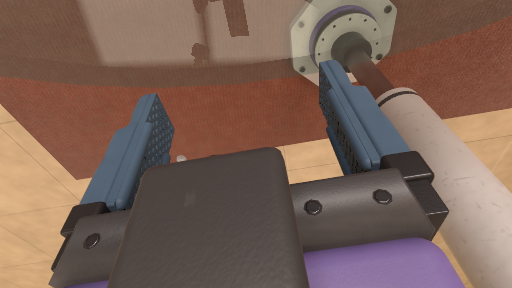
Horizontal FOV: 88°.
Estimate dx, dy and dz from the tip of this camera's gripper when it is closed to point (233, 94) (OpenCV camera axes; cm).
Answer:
(-8.5, -17.9, 94.3)

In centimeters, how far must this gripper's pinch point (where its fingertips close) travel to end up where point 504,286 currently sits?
40.5

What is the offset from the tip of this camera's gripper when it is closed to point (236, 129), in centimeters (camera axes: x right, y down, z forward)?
(-8.2, -4.0, 107.2)

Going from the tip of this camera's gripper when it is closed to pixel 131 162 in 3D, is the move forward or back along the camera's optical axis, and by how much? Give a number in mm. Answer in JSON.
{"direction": "back", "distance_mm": 46}

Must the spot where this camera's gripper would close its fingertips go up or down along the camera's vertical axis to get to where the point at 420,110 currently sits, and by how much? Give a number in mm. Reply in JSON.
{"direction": "up", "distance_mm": 40}

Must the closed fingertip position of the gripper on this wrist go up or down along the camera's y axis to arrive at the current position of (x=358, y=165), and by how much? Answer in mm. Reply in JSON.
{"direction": "down", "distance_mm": 35}

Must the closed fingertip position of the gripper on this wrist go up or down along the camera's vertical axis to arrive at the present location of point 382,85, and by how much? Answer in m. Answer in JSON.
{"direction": "up", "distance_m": 0.118}

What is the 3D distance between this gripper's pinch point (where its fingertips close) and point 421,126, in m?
0.47

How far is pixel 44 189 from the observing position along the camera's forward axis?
1.44 m

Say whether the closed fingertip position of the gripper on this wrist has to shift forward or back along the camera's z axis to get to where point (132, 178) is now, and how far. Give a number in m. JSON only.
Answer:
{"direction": "back", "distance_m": 0.051}

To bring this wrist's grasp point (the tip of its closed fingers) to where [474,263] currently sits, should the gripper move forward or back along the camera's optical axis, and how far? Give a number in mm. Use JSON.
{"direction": "forward", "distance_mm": 202}

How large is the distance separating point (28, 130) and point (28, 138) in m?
0.06

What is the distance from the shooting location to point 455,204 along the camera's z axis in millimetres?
397

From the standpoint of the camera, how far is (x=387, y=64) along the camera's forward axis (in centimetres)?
105.0

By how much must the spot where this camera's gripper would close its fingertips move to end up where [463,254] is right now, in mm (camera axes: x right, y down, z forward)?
(302, 183, 219)

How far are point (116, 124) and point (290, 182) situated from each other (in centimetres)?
94.3

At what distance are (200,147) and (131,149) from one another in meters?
1.20

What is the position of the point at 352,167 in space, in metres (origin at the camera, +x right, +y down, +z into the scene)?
(0.041, 0.010, 0.111)

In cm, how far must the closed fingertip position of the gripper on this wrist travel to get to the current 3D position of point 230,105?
99.4

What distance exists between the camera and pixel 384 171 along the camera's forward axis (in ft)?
0.24
